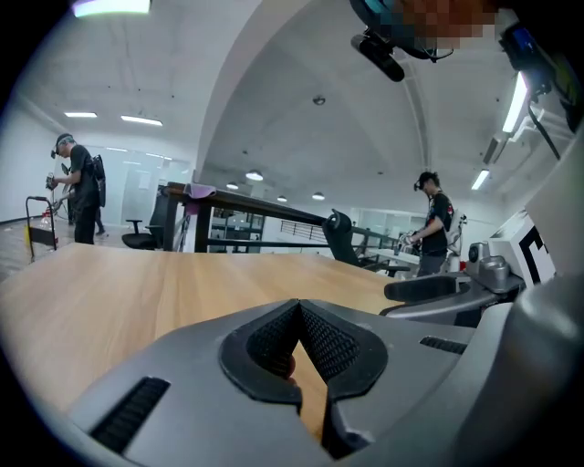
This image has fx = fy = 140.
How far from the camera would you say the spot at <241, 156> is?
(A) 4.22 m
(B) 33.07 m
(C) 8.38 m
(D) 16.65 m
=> (A) 4.22 m
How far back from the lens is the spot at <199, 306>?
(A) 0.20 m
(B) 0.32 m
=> (A) 0.20 m
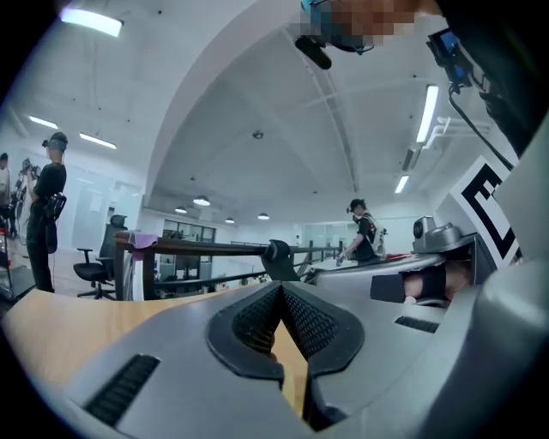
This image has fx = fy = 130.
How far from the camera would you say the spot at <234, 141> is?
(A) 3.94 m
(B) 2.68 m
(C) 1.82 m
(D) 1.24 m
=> (B) 2.68 m
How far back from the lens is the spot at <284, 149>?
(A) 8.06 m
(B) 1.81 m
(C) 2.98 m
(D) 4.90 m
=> (C) 2.98 m
